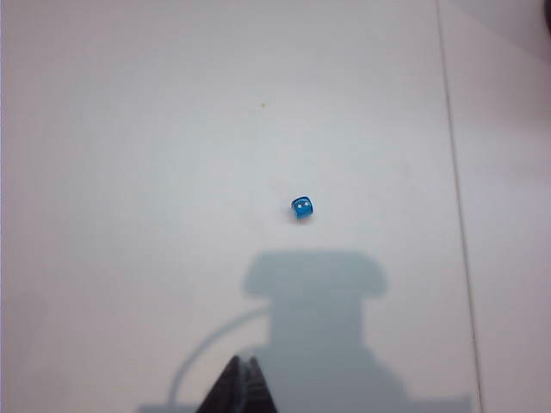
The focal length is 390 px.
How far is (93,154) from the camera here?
0.28m

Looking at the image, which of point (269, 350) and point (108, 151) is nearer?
point (269, 350)

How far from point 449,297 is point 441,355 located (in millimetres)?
37

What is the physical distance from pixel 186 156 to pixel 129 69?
3.46 inches

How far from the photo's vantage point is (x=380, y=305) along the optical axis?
0.25 metres

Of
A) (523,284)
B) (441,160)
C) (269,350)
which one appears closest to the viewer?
(269,350)

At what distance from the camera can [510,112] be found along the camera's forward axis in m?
0.30

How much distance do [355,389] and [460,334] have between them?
0.07 metres

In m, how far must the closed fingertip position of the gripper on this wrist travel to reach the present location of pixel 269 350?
0.15

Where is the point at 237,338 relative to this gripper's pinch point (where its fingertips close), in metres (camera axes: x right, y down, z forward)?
(-0.017, 0.044, 0.143)

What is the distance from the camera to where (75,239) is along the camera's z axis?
255mm

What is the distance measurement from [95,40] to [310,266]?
0.796ft

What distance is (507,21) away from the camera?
1.103 ft

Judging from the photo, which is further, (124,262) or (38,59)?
(38,59)

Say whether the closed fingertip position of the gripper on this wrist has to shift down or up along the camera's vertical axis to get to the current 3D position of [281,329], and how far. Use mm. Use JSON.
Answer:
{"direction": "down", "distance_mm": 40}

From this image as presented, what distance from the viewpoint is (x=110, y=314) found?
241 millimetres

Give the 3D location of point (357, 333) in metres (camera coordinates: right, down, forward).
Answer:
(0.048, 0.079, 0.243)

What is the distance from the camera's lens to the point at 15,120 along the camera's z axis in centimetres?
28.3

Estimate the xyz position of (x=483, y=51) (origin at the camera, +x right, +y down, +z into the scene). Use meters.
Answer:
(0.167, -0.127, 0.324)

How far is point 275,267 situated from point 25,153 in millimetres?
192

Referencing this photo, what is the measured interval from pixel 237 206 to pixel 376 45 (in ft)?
0.58

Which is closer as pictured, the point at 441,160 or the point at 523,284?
the point at 523,284

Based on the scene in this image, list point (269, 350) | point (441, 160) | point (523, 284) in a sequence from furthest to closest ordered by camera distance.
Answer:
point (441, 160), point (523, 284), point (269, 350)

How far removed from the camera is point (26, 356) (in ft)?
0.76

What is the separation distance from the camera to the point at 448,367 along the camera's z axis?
239mm

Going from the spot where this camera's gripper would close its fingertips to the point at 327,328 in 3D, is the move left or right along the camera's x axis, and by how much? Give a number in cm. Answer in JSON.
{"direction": "right", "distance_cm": 3.8}

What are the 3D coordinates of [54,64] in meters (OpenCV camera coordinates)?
(-0.173, -0.108, 0.301)
